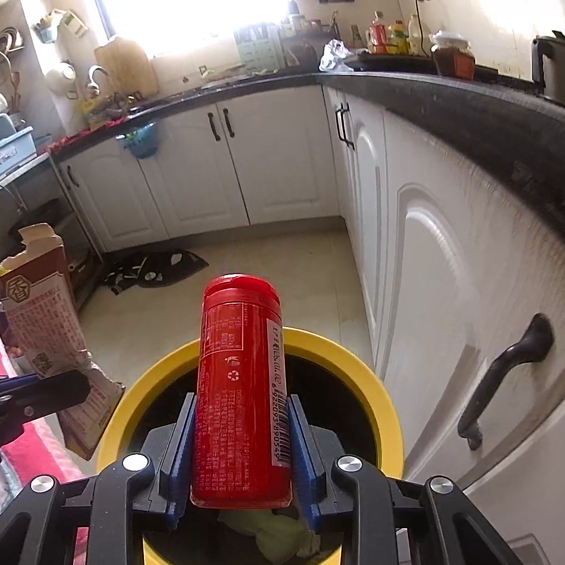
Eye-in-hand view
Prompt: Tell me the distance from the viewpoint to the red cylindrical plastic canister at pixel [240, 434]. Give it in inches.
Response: Roughly 3.7 inches.

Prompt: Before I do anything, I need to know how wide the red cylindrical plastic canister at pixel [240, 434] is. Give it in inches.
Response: roughly 1.2 inches

